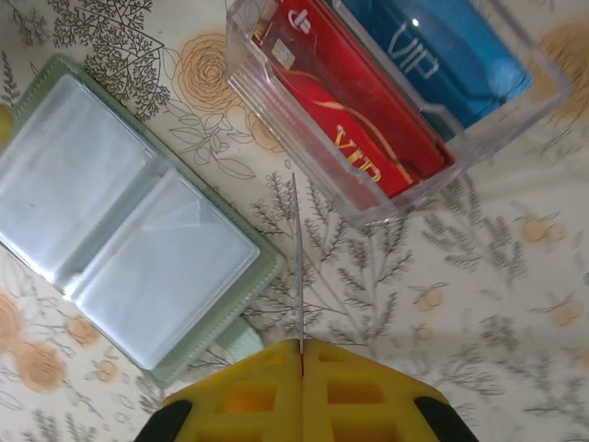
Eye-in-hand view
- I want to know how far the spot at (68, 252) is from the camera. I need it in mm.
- 191 millimeters
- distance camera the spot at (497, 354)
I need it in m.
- 0.190 meters
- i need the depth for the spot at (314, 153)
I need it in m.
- 0.170 meters
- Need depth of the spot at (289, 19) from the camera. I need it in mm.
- 137 millimeters
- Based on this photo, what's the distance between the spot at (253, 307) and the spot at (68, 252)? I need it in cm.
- 10.3 centimeters
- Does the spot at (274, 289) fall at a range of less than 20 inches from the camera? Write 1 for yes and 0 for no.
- 1
